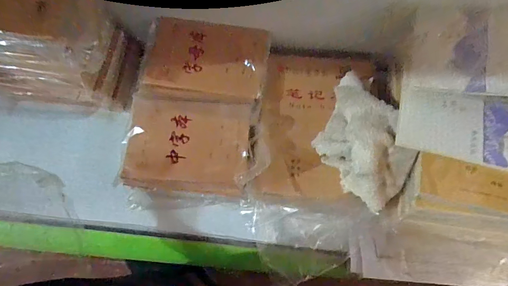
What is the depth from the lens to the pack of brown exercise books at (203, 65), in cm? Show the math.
Edge pixels: (144, 54), (266, 69)
Physical size across the view: about 20.5 cm
Size in the image = sqrt((266 - 144)^2 + (69 - 54)^2) = 123 px
Focal length: about 340 px
Distance = focal length * physical size / size in the image = 340 * 20.5 / 123 = 56.7 cm
